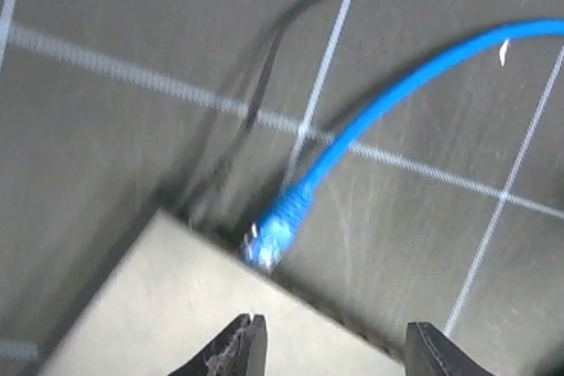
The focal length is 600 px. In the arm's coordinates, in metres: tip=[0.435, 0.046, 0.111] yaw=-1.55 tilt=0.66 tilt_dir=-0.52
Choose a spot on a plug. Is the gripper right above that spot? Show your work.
Plug: pixel (272, 235)
Going straight down, the gripper lands at: (251, 234)
Error right in the image: about 0.007 m
Error up in the image: about 0.001 m
Image right, in the arm's axes = (cos(yaw), sin(yaw)) = (cos(-1.55), sin(-1.55)) = (0.021, -1.000)
Image up, in the arm's axes = (-sin(yaw), cos(yaw)) = (1.000, 0.021)
Move = error right * image right + error up * image up = 0.007 * (0.021, -1.000) + 0.001 * (1.000, 0.021) = (0.001, -0.007) m
Goal = tip + move = (0.435, 0.046) + (0.001, -0.007) = (0.436, 0.039) m
Distance to move = sqrt(0.001^2 + (-0.007)^2) = 0.007 m
Lined up (within 0.02 m)? 0.007 < 0.02, so yes
